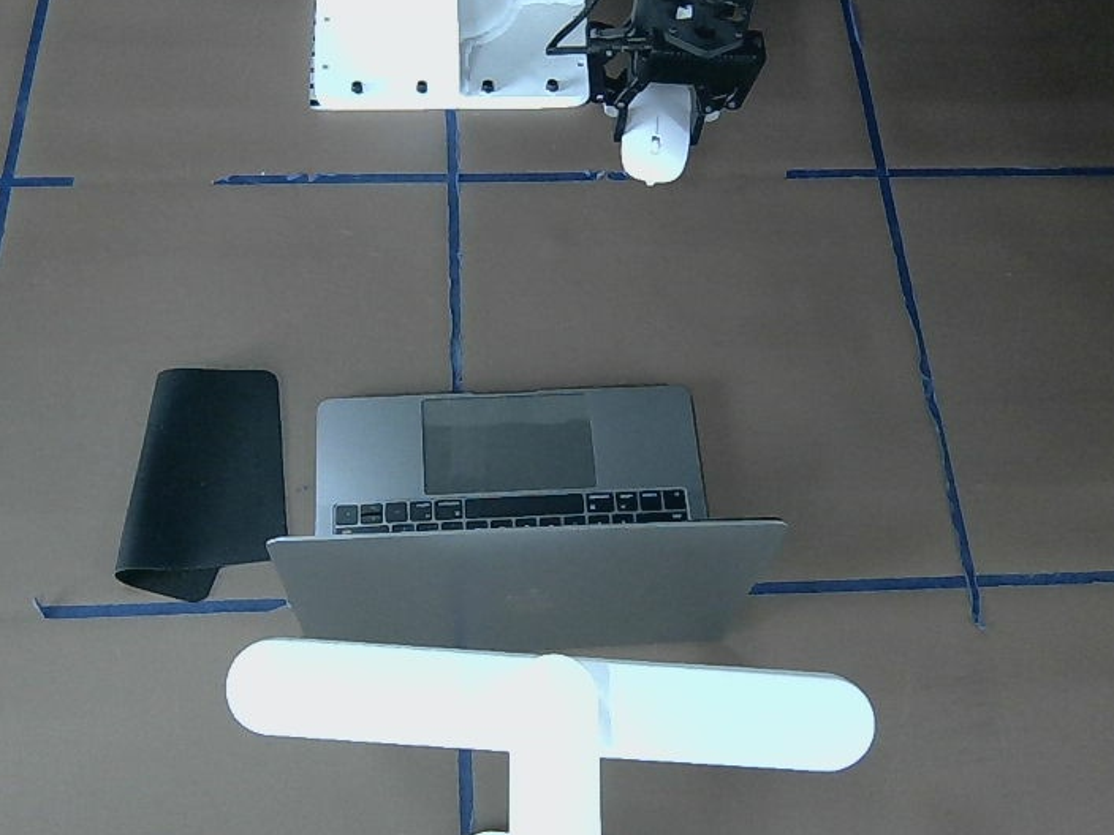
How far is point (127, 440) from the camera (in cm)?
87.5
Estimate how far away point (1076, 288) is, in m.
0.98
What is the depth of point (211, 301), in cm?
93.1
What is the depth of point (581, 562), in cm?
66.5
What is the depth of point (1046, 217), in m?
1.01
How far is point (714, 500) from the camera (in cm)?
87.9
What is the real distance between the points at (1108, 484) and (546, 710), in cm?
64.4
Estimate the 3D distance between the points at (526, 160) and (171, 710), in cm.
57.1
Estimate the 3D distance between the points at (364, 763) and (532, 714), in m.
0.36
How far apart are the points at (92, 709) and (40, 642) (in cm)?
6.9
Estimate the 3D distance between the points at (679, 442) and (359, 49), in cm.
49.5
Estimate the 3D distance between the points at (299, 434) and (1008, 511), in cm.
57.8
